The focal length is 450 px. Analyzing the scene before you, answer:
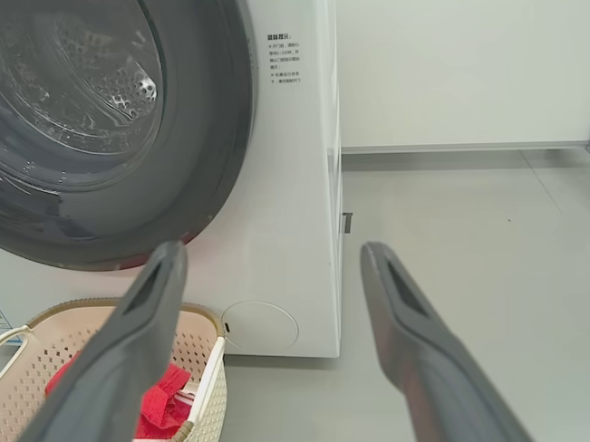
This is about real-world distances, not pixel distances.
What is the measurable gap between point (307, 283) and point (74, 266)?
26.7 cm

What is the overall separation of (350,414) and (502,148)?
0.723 metres

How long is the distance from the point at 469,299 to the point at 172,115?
0.538 meters

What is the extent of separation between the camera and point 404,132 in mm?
1020

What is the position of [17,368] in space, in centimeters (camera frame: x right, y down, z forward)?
(-33.0, 17.6, 50.3)

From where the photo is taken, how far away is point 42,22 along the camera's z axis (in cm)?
42.6

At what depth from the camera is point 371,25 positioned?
889mm

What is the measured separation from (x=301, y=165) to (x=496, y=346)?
0.401m

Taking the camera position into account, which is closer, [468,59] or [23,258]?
[23,258]

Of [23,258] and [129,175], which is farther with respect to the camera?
[23,258]

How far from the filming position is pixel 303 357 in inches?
23.39

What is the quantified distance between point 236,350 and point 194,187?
281 mm

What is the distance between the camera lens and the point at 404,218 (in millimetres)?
913

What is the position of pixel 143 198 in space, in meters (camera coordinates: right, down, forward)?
(-0.152, -0.022, 0.435)

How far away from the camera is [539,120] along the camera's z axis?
966 mm

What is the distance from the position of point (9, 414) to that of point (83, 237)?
223 mm

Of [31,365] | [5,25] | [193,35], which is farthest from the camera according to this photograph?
[31,365]

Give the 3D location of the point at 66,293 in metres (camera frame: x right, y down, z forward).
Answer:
(-0.304, 0.096, 0.569)

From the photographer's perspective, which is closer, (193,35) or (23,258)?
(193,35)

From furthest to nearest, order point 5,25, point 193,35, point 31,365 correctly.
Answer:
1. point 31,365
2. point 5,25
3. point 193,35

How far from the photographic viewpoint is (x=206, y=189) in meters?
0.410

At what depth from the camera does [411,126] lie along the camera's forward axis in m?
1.010

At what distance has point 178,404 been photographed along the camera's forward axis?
0.487 m
